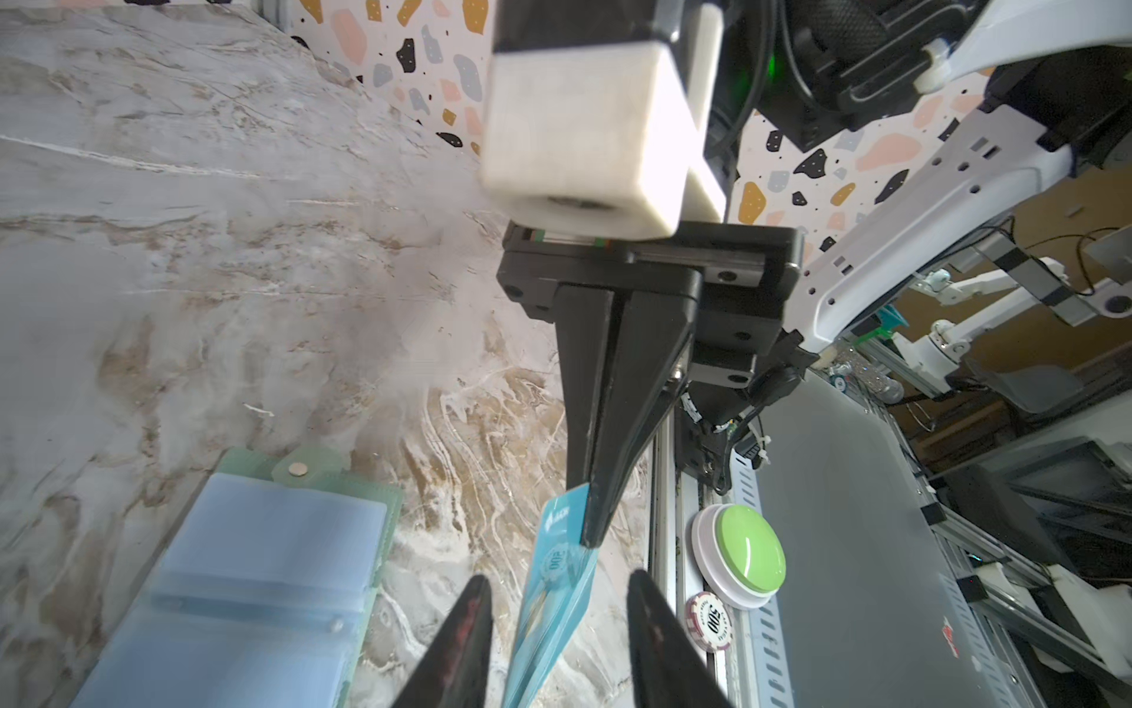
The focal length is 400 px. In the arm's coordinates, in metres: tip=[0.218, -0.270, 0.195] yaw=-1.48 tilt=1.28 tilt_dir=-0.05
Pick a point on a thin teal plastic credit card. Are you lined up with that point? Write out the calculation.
Thin teal plastic credit card: pixel (563, 564)
Where the gripper would land if lowered straight down: (526, 624)
Gap right in the picture ≈ 0.014 m
Gap up in the picture ≈ 0.017 m
Picture right, in the arm's axes = (cos(yaw), sin(yaw)) = (cos(-1.48), sin(-1.48)) = (0.091, -0.996)
Picture up, in the arm's axes = (-sin(yaw), cos(yaw)) = (0.996, 0.091)
Move = gap right × picture right + gap up × picture up = 0.014 × (0.091, -0.996) + 0.017 × (0.996, 0.091) = (0.018, -0.012) m
New position = tip + move = (0.218, -0.270) + (0.018, -0.012) = (0.236, -0.282) m
Distance to move = √(0.018² + (-0.012)²) = 0.022 m
Lined up (within 0.02 m)? 0.022 ≥ 0.02, so no
